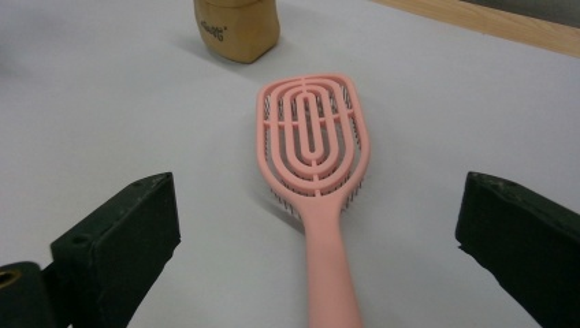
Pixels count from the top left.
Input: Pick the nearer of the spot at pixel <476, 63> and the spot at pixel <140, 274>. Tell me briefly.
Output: That would be the spot at pixel <140, 274>.
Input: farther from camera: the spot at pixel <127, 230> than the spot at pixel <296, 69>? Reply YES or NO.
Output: NO
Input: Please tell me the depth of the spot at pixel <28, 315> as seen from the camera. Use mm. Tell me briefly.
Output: Looks like 49 mm.
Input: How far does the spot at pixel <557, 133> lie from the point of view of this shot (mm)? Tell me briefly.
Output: 221 mm from the camera.
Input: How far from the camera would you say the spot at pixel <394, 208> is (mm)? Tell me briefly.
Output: It's roughly 194 mm from the lens.
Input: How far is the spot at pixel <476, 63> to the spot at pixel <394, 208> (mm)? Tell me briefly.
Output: It's about 182 mm.
